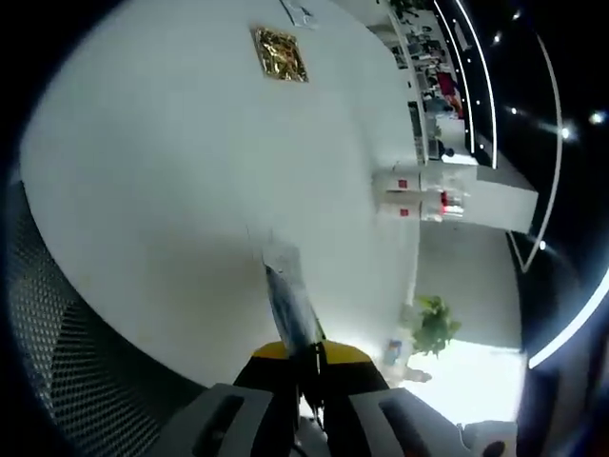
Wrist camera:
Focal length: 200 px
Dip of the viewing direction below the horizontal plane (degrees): 37
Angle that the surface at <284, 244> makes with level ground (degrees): 0
